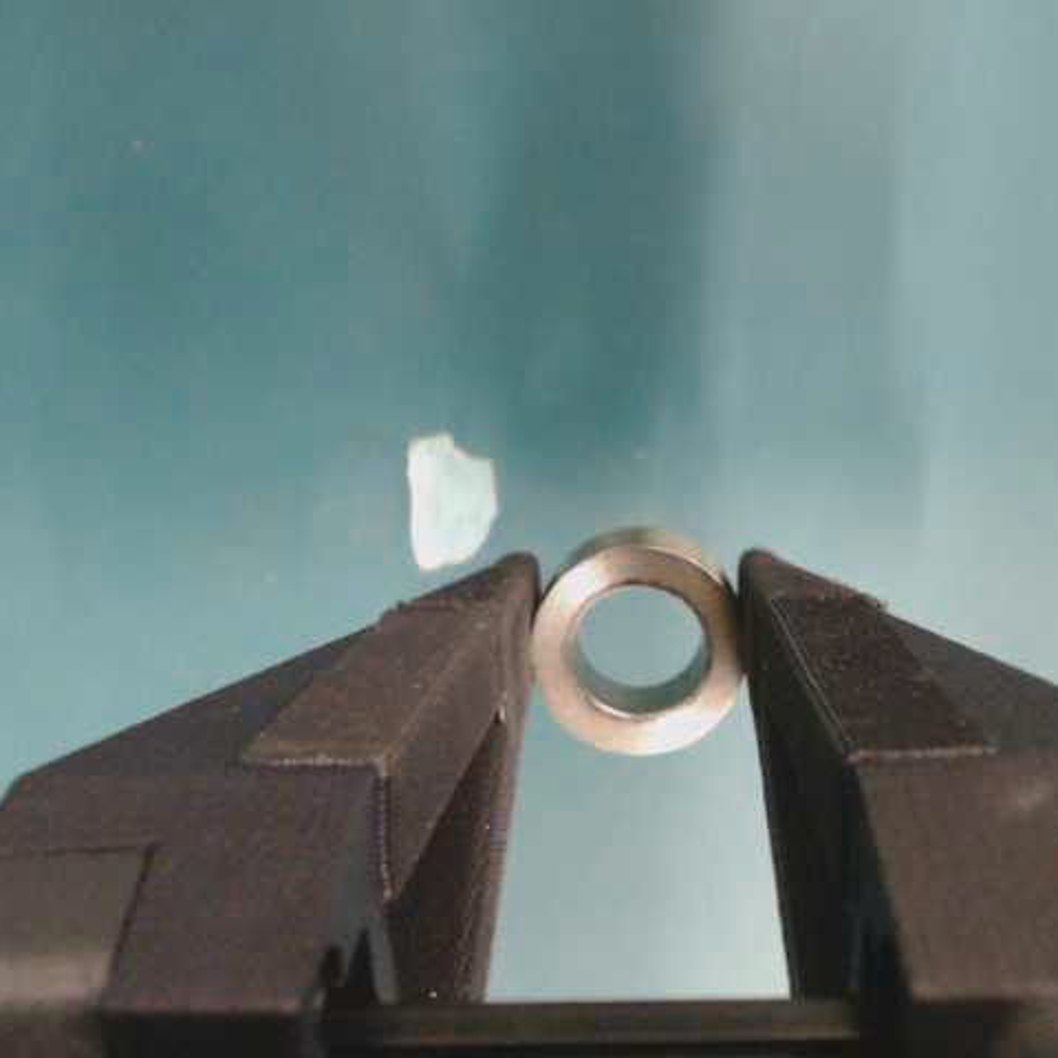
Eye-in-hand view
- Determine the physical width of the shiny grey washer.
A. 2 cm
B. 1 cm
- A
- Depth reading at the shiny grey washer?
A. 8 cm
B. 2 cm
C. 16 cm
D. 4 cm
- C
